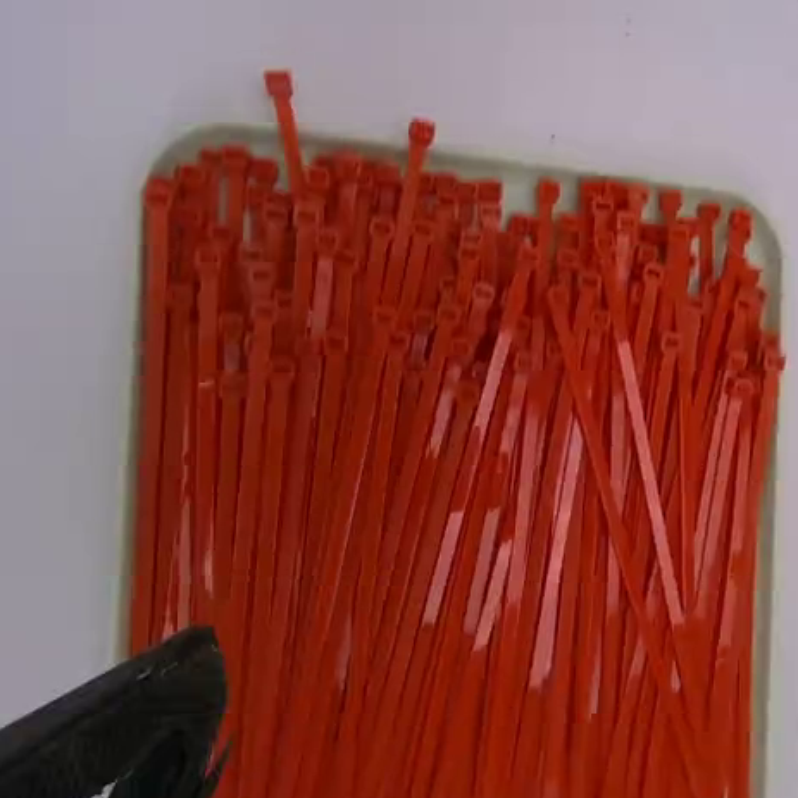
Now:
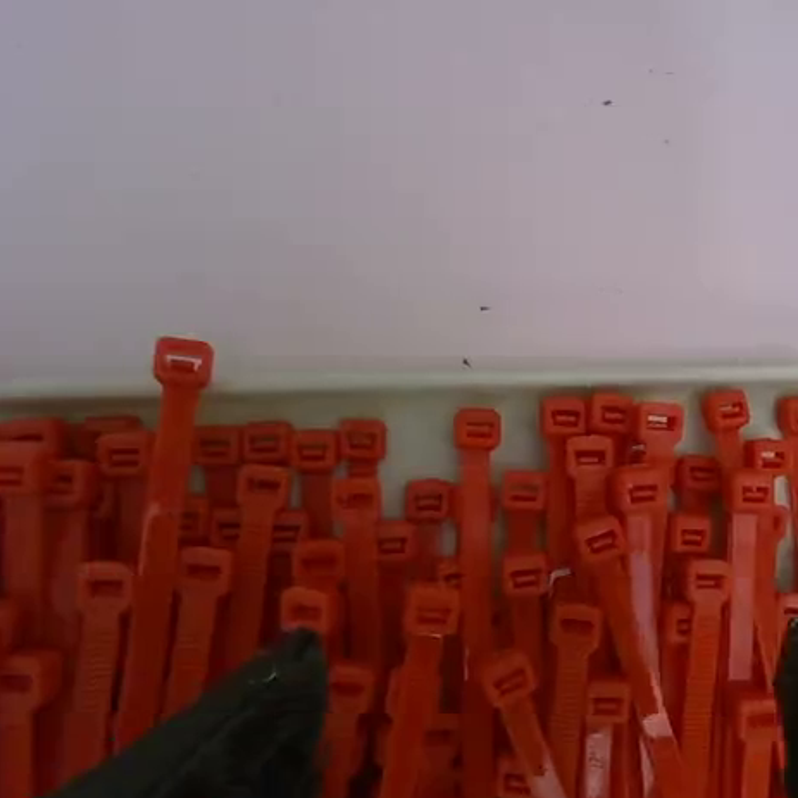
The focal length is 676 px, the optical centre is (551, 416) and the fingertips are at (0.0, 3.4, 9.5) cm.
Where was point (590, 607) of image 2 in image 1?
[596, 274]
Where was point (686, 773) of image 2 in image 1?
[634, 357]
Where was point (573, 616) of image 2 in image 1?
[588, 277]
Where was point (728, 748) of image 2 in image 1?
[655, 354]
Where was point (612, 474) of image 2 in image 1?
[612, 215]
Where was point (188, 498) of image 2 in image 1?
[415, 207]
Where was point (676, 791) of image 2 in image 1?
[628, 366]
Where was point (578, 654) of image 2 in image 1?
[589, 295]
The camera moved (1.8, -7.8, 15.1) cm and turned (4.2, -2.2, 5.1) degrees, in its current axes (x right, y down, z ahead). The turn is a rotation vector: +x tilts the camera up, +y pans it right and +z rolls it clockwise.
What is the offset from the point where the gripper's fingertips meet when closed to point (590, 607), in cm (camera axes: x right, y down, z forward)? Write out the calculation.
Match in image 1: (596, 274)
Lens distortion: small
Corrected for the turn = (596, 274) rotated by (-4.2, 2.2, -5.1) degrees = (611, 320)
Disparity in y = 320 - 607 = -287 px
Pixels from centre = 320 - 416 = -96 px
Depth = (focal length * move down - pixels from centre * move ahead) / disparity = (676 * (-7.8) - (-96) * 15.1) / (-287) = (-5272.8 - (-1449.6)) / (-287) = -3823.2 / (-287) = 13.3 cm
Right of the camera = (x - centre x) * depth / focal length = (590 - 551) * 13.3 / 676 = 0.8 cm
Down from the camera = (y - centre y) * depth / focal length = (607 - 416) * 13.3 / 676 = 3.8 cm
From the fingertips = (right, down, depth) - fingertips = (0.8, 3.8, 13.3) - (0.0, 3.4, 9.5) = (0.8, 0.4, 3.8) cm
Between the fingers? no
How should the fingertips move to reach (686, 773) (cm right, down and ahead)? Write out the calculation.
Match in image 1: (634, 357)
Lens distortion: small
Corrected for the turn = (634, 357) rotated by (-4.2, 2.2, -5.1) degrees = (657, 398)
Disparity in y = 398 - 773 = -375 px
Pixels from centre = 398 - 416 = -18 px
Depth = (focal length * move down - pixels from centre * move ahead) / disparity = (676 * (-7.8) - (-18) * 15.1) / (-375) = (-5272.8 - (-271.8)) / (-375) = -5001 / (-375) = 13.3 cm
Right of the camera = (x - centre x) * depth / focal length = (686 - 551) * 13.3 / 676 = 2.7 cm
Down from the camera = (y - centre y) * depth / focal length = (773 - 416) * 13.3 / 676 = 7.0 cm
From the fingertips = (right, down, depth) - fingertips = (2.7, 7.0, 13.3) - (0.0, 3.4, 9.5) = (2.7, 3.6, 3.8) cm
Between the fingers? no
